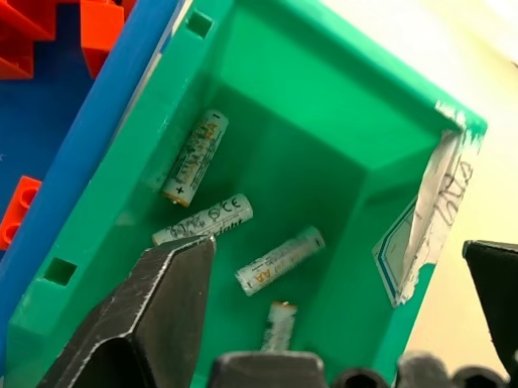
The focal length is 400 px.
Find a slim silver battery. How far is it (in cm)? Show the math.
Location: (188, 170)
Edge pixels: (174, 200), (217, 110)
Span in pixels = √((217 − 174)² + (200 − 110)²) = 100 px
Actual span ≈ 5.2 cm
Distance = focal length × actual span ÷ span in pixels = 400 × 5.2 ÷ 100 = 20.8 cm
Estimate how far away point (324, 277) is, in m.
0.235
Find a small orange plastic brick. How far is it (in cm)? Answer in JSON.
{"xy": [27, 188], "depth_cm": 16.8}
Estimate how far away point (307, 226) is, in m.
0.232
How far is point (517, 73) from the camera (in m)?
0.293
